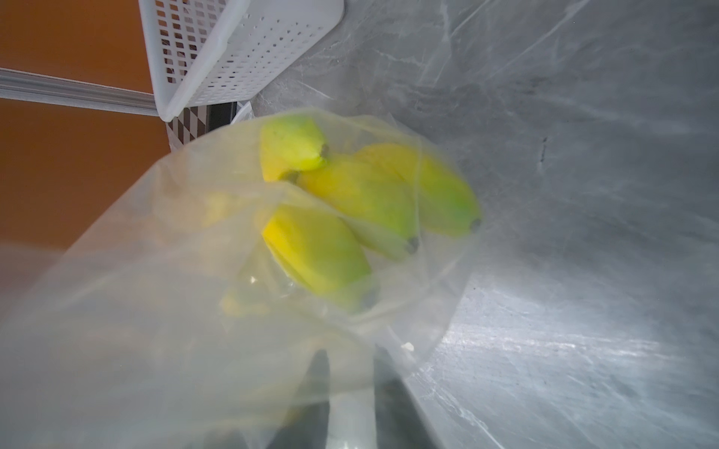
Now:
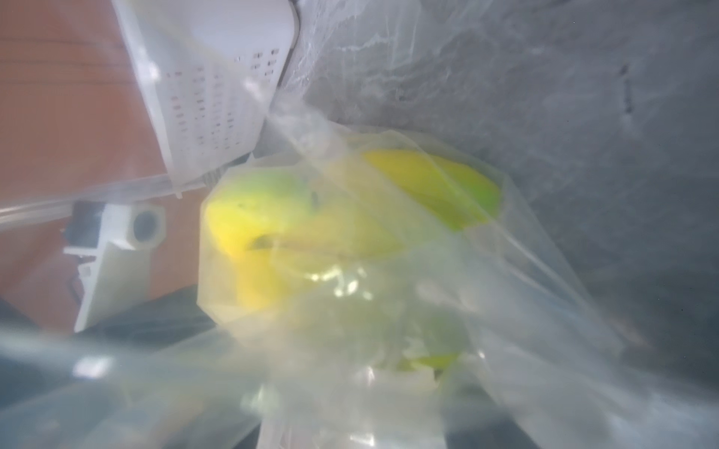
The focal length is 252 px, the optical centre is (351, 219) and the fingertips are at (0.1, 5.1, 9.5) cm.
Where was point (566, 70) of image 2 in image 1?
[520, 129]
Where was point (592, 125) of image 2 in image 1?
[524, 163]
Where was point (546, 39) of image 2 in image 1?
[516, 109]
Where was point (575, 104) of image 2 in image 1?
[520, 149]
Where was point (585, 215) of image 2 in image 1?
[509, 210]
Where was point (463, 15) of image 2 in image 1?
[476, 74]
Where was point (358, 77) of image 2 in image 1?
[387, 80]
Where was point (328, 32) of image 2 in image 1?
[371, 35]
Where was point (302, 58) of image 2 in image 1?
[337, 42]
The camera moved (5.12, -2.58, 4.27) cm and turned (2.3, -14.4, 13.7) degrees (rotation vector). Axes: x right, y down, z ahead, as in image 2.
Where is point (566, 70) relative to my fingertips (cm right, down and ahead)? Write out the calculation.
Match in image 1: (520, 129)
Lens distortion: small, but non-square pixels can throw off triangulation
Estimated depth ~ 8.1 cm
Right of the camera ~ 6.9 cm
Down from the camera ~ -4.5 cm
Offset = (right, down, depth) - fingertips = (6.9, -4.5, 8.1) - (0.1, 5.1, 9.5) = (6.8, -9.6, -1.4) cm
Between the fingers? no
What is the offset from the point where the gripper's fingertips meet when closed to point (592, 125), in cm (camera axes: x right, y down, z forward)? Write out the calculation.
Match in image 1: (524, 163)
Lens distortion: small, but non-square pixels can throw off triangulation
Estimated depth ~ 7.9 cm
Right of the camera ~ 7.6 cm
Down from the camera ~ -2.8 cm
Offset = (right, down, depth) - fingertips = (7.6, -2.8, 7.9) - (0.1, 5.1, 9.5) = (7.5, -7.9, -1.6) cm
Between the fingers? no
